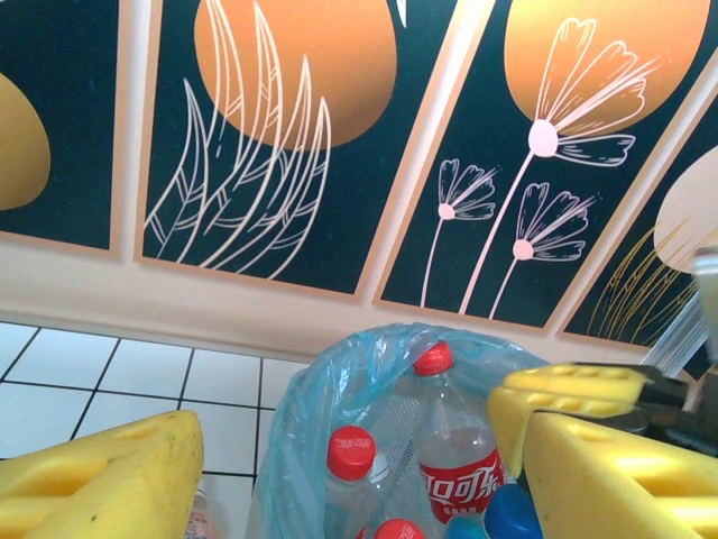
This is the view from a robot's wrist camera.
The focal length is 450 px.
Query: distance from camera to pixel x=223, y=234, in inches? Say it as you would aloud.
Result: twenty-four inches
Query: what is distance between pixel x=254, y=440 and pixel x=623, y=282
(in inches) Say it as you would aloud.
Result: twenty-five inches
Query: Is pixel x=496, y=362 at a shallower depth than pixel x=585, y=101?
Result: yep
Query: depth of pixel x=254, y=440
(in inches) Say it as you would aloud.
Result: twenty-one inches
